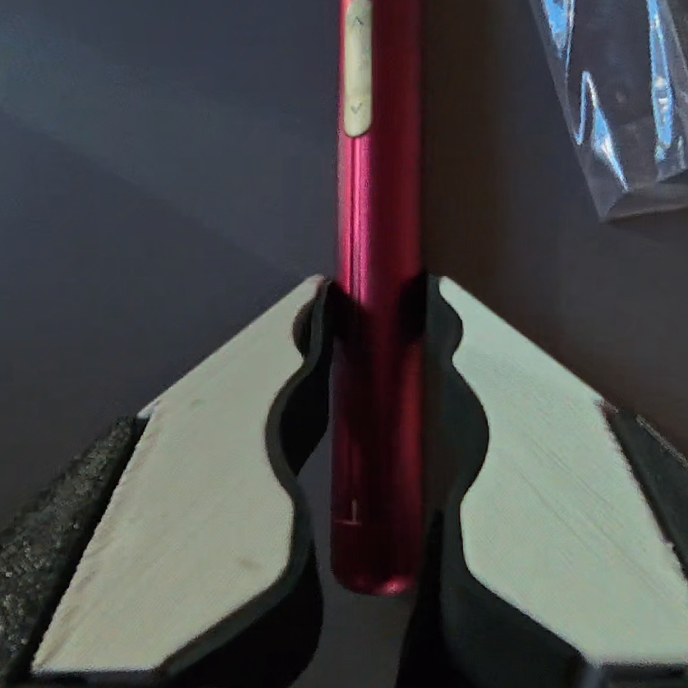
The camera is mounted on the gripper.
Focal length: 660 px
- pixel (457,85) depth from viewpoint: 15.9 cm
- pixel (84,649) distance from viewpoint: 6.6 cm
- nearer item, pixel (419,543) vs pixel (219,615): pixel (219,615)
